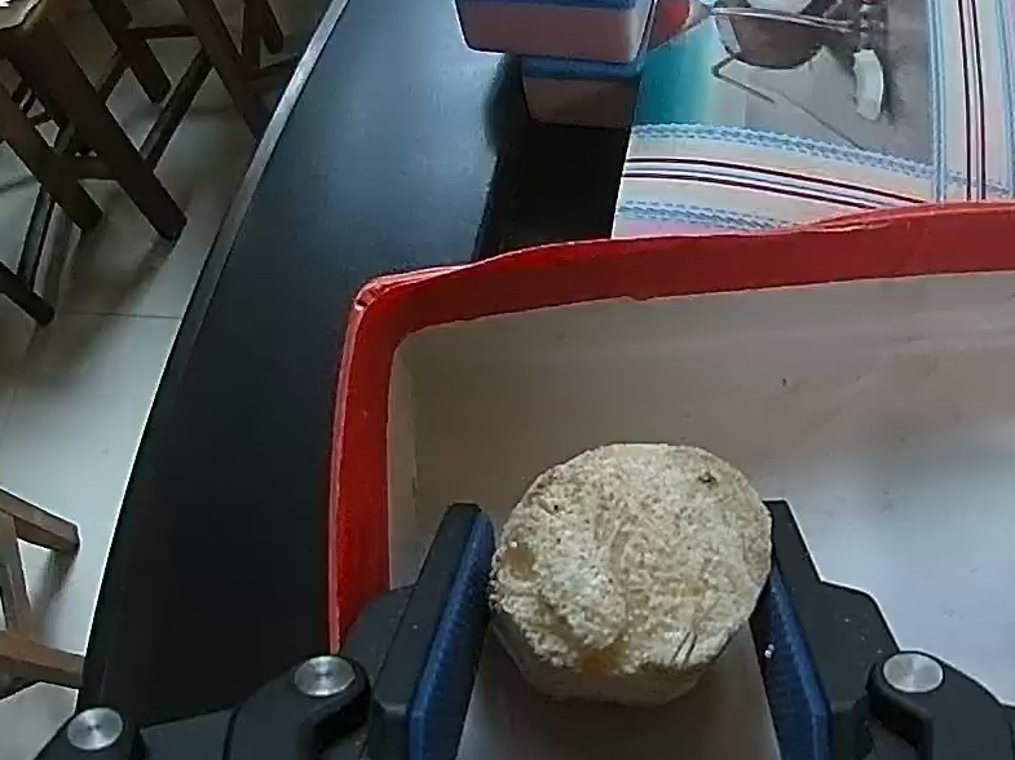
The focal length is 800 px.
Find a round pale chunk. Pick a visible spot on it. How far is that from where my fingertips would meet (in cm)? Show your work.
Where the fingertips would meet: at (616, 523), depth ≈ 13.1 cm
Round pale chunk: at (629, 565), depth ≈ 9.9 cm
Forward = object depth − fingertip depth = 9.9 − 13.1 = -3.2 cm
Right of the fingertips ≈ 0.2 cm
Down from the fingertips ≈ -0.3 cm
Total distance = √(forward² + right² + down²) = √((-3.2)² + 0.2² + (-0.3)²) = 3.2 cm
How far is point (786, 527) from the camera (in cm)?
10.9
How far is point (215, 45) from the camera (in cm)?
100.8
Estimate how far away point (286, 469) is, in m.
0.146
